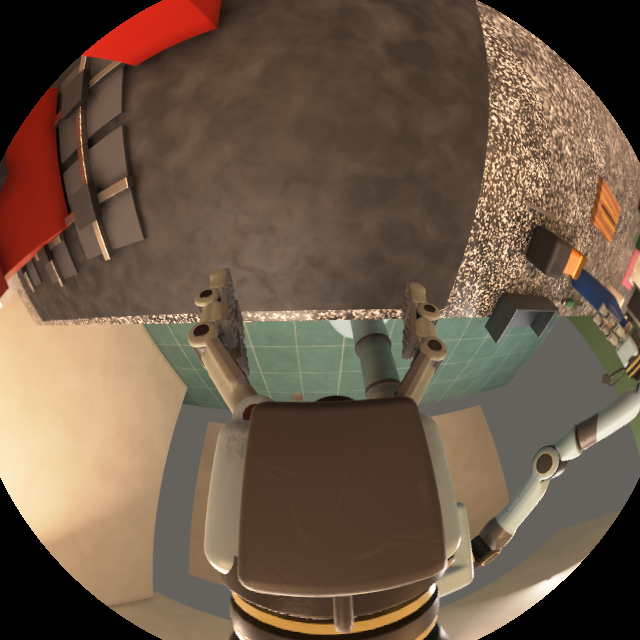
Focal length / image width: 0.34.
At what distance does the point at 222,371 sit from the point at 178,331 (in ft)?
6.38

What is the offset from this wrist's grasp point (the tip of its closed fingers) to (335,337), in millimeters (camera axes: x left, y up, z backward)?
(-120, -155, -1524)

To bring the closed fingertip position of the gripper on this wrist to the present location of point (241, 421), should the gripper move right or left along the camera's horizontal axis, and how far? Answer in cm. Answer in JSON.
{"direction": "left", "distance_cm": 2.3}

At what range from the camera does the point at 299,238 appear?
0.25 meters

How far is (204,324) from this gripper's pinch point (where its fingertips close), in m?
0.08

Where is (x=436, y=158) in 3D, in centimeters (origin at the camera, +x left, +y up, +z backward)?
(-13.8, 19.1, -17.7)

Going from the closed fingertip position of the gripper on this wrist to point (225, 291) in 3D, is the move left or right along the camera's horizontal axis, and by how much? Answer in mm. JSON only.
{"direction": "left", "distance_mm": 54}

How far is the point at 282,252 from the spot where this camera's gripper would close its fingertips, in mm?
146

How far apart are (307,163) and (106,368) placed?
6.251ft

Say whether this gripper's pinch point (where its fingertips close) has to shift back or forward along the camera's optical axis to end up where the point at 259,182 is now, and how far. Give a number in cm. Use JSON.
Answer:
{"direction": "forward", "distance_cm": 5.8}

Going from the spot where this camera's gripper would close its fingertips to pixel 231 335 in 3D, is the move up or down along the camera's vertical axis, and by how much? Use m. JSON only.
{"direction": "down", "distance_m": 0.026}

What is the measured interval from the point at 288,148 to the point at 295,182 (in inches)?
1.64

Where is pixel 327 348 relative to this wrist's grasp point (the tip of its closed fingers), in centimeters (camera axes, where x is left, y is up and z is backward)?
(-6.1, -25.3, -160.9)

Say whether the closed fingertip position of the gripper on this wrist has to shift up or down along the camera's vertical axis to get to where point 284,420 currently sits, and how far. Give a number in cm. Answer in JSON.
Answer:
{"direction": "down", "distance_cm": 3.6}

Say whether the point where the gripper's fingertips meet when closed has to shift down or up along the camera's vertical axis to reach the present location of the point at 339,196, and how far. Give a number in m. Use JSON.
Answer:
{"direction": "up", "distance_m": 0.123}

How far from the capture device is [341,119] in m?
0.16

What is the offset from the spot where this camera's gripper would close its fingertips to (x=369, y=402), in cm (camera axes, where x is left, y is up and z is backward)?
(-0.8, -3.4, 10.9)

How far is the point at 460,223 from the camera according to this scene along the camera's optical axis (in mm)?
231

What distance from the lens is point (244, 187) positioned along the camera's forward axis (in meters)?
0.20

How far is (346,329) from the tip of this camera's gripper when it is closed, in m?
1.12
